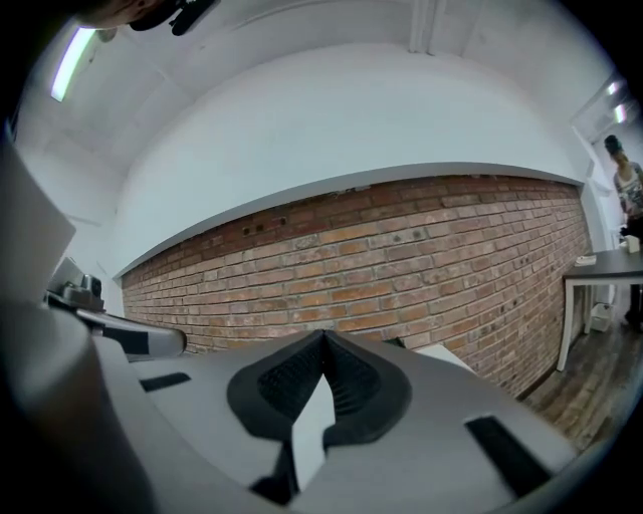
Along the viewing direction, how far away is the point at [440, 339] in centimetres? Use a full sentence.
The camera is separated from the point at [440, 339] by 48.3 centimeters.
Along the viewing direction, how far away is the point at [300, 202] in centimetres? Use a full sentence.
The camera is separated from the point at [300, 202] by 64.8 centimeters.
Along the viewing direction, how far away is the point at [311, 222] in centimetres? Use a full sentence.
The camera is separated from the point at [311, 222] by 62.9 centimeters.
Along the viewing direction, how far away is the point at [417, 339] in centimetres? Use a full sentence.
The camera is separated from the point at [417, 339] by 50.2 centimeters.
